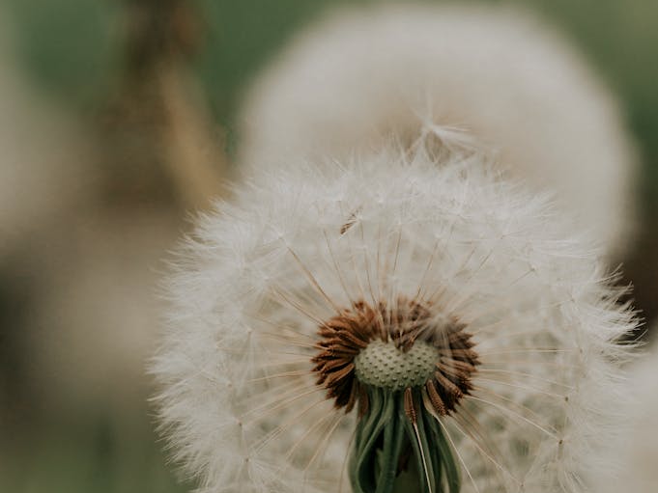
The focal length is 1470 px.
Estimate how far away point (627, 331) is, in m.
0.14
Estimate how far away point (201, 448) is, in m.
0.15
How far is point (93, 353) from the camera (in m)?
0.19
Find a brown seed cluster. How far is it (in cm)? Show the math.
Location: (403, 337)
Endpoints: (316, 345), (477, 354)
Size in pixels = sqrt((477 - 316)**2 + (354 - 345)**2) = 161 px
Actual size ~ 1.5 cm
Distance = focal length * actual size / size in pixels = 1470 * 1.5 / 161 = 13.7 cm
